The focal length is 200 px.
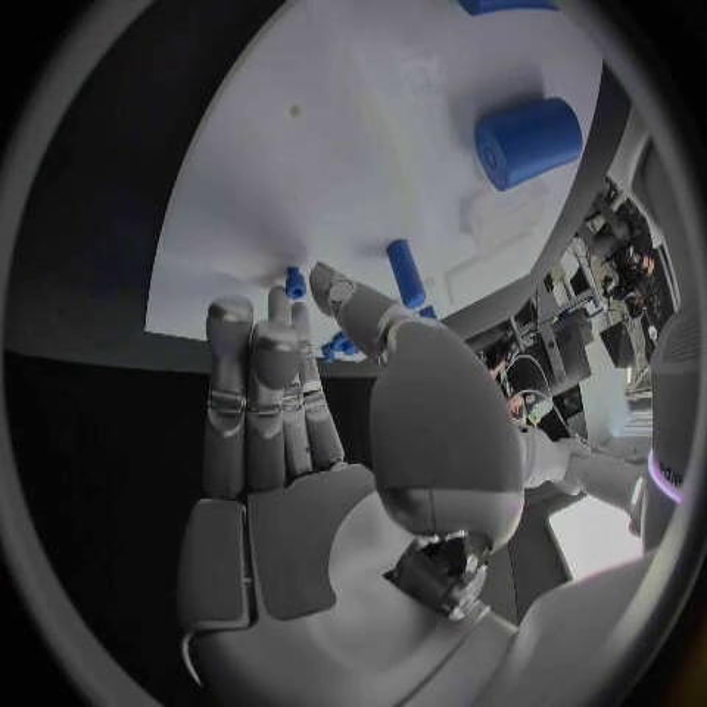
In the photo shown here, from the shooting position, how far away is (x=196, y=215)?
7.5 centimetres

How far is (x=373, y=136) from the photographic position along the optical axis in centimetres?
7.1

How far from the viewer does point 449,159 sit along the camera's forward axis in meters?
0.087

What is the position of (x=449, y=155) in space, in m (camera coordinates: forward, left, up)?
(0.084, -0.059, 0.091)

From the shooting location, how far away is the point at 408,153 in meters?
0.082

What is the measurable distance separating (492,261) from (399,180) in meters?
0.172

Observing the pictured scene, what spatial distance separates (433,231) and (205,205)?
0.157m

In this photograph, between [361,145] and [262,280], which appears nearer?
[361,145]

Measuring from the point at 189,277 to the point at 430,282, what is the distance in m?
0.230

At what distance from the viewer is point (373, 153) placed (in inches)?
3.13

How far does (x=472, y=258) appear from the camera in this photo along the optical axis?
0.185 m

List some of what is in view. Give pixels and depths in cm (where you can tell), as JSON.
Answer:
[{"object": "short blue pin", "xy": [404, 271], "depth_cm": 12.2}, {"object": "blue cylinder", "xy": [529, 140]}]

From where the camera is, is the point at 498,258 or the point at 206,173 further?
the point at 498,258

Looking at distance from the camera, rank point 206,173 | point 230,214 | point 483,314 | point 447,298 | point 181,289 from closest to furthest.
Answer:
point 206,173
point 230,214
point 181,289
point 447,298
point 483,314

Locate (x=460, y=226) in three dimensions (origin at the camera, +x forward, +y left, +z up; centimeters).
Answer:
(13.9, -9.5, 8.6)

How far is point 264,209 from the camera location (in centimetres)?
9.0

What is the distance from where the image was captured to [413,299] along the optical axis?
11.8 cm

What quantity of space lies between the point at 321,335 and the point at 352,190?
178 millimetres
